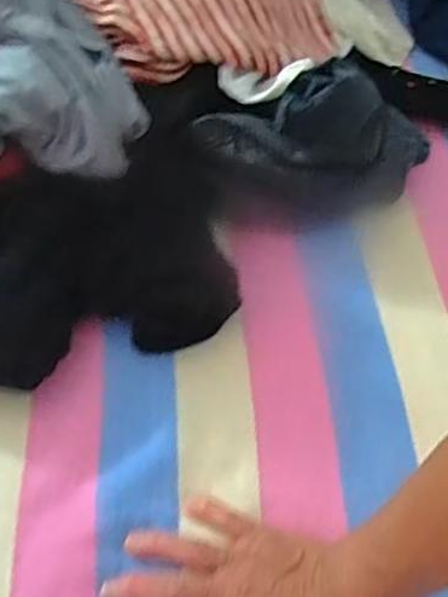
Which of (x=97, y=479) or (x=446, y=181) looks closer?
(x=97, y=479)

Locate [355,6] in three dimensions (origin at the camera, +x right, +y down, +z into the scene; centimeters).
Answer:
(12.7, -28.1, 64.3)

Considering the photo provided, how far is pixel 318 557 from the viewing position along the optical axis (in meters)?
0.419

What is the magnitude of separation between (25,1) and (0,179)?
6.40 inches

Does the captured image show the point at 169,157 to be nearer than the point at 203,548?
No

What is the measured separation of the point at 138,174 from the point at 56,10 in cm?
17.0

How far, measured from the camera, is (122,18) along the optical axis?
55.3 centimetres

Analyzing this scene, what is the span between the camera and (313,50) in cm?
56.0

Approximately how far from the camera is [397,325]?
0.537m

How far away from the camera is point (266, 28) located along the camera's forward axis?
0.541 meters

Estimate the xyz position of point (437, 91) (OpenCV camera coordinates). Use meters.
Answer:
(0.211, -0.205, 0.665)

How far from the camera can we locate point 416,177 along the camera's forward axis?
61.7 cm

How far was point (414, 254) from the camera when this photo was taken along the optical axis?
577 mm

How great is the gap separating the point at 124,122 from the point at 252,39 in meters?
0.126

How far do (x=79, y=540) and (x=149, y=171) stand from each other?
275mm

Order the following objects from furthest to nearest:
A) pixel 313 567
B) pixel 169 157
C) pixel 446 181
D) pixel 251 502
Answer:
pixel 446 181, pixel 169 157, pixel 251 502, pixel 313 567

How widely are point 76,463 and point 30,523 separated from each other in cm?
4.7

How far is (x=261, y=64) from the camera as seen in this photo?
1.782ft

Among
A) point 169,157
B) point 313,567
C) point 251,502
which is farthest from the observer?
point 169,157

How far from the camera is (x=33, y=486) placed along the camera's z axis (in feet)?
1.521

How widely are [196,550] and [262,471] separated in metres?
0.071

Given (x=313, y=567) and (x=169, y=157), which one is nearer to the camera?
(x=313, y=567)

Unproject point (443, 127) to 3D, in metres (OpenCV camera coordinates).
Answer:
(0.212, -0.165, 0.650)
